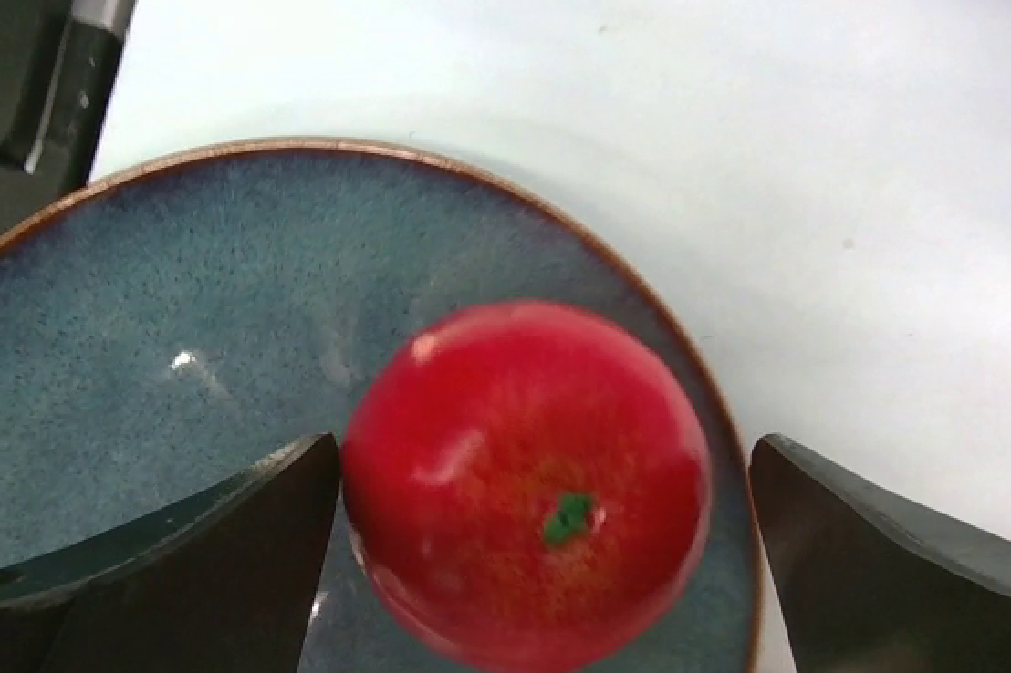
From the image, the width of the red apple is estimated at 6.9 cm.
From the lens, the red apple is about 12.1 cm away.
The real-world distance between the dark blue plate at (141, 327) and the red apple at (541, 484) is approximately 11.4 cm.
